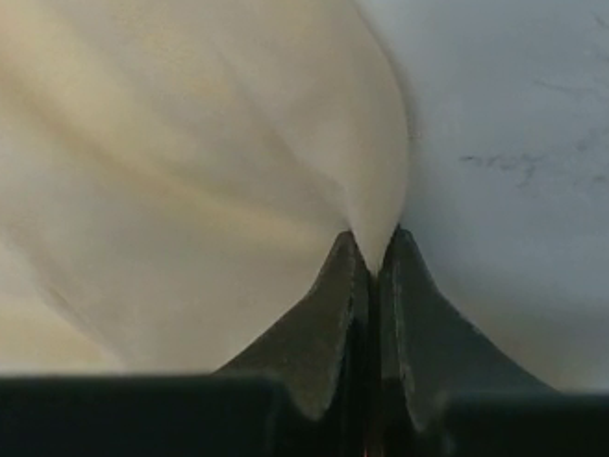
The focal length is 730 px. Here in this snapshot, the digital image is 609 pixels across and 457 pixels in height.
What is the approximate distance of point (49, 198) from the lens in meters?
0.181

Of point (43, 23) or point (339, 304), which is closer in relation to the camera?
point (339, 304)

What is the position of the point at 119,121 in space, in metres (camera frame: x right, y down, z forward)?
(-0.039, -0.023, 0.157)

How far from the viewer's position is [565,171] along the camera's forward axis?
126 mm

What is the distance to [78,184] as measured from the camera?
6.84 inches

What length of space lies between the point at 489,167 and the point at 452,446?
0.342ft

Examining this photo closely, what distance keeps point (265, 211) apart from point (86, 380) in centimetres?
12.1

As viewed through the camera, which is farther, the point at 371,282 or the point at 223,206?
the point at 223,206

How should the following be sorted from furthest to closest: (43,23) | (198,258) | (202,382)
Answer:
1. (198,258)
2. (43,23)
3. (202,382)

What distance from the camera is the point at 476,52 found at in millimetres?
120

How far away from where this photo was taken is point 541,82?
4.66 inches

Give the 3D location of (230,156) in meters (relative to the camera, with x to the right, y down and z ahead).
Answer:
(-0.015, -0.015, 0.151)

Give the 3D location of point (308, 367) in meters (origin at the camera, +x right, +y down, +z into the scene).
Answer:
(0.001, 0.015, 0.082)

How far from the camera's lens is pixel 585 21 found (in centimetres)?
10.9

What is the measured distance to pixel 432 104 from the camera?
13.0cm

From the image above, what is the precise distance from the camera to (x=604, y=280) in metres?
0.136

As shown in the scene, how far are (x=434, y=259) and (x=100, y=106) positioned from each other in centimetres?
7.7

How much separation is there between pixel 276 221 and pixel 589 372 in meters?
0.073

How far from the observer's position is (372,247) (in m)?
0.134

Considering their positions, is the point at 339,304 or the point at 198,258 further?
the point at 198,258

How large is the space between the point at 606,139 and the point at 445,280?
0.047 m

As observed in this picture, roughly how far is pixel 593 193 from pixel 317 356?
0.223 feet

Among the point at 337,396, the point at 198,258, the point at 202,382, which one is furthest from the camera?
the point at 198,258
